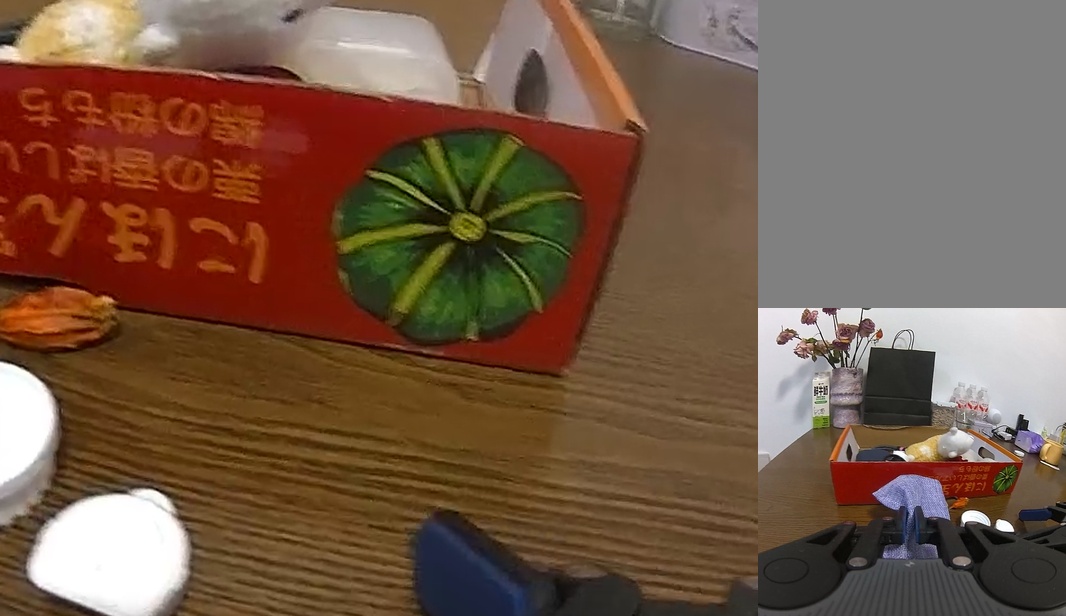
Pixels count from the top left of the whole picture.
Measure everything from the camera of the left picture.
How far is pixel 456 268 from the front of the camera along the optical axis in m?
0.206

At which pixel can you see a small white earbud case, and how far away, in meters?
(111, 566), 0.140 meters

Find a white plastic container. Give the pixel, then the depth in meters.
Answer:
(369, 56), 0.299 meters

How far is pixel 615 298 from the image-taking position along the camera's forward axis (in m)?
0.267

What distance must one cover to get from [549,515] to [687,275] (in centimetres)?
13.9

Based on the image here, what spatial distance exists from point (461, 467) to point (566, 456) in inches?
1.13

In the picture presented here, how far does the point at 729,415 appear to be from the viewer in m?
0.225

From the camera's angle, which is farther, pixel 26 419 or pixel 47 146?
pixel 47 146

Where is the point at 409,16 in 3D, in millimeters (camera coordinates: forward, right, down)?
(354, 17, -128)

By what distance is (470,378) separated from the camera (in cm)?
22.1

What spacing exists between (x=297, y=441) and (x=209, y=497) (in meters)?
0.027

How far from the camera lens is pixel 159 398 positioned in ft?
0.647

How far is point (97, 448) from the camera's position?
0.181 metres

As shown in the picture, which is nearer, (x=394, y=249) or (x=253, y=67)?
(x=394, y=249)

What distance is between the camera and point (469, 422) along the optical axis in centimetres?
20.7

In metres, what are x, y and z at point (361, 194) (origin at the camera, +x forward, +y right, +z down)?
(0.195, -0.004, -0.026)

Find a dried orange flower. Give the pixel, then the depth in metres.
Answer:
(53,318), 0.200 metres

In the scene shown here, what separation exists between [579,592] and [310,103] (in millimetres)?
125

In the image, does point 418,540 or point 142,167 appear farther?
point 142,167

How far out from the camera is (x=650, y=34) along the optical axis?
578 millimetres

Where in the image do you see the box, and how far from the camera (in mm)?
[143,203], 200 mm
